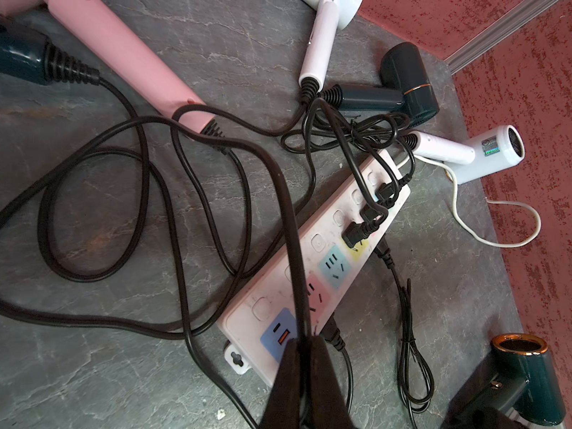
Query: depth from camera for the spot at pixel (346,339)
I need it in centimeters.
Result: I'd estimate 27.8 cm.
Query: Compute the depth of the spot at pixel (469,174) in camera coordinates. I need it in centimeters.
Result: The depth is 44.3 cm.
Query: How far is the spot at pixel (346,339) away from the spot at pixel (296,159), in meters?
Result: Looks like 0.209 m.
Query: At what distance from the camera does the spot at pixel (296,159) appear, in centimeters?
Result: 29.8 cm, roughly.
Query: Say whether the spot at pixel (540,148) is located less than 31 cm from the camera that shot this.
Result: No
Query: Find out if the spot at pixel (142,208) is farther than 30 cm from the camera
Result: No
